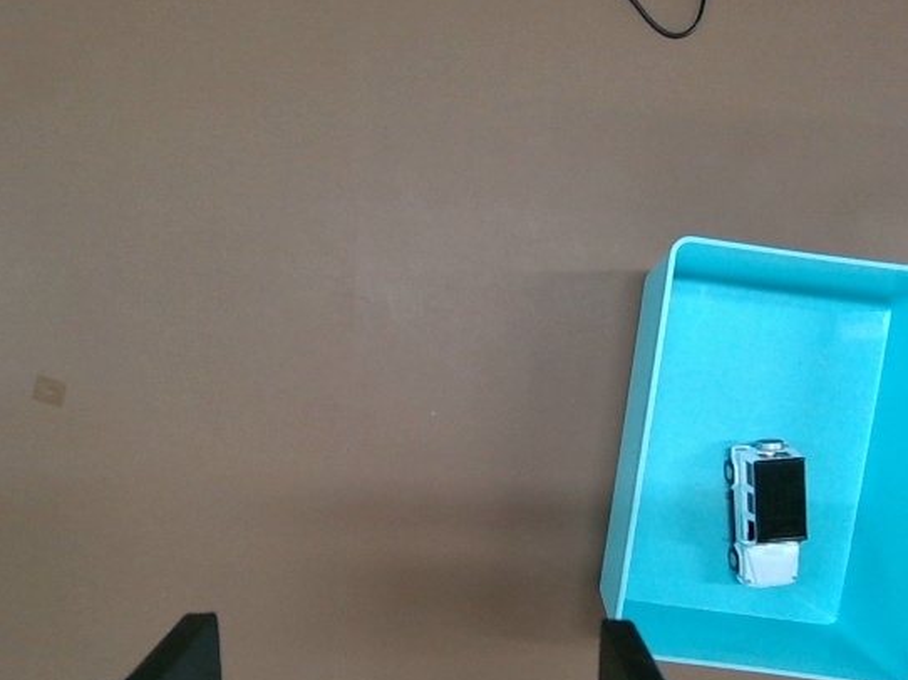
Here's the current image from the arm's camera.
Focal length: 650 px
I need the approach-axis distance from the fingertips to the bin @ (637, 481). ~0.310 meters.
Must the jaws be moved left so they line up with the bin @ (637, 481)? No.
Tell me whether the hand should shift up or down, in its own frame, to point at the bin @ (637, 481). Down.
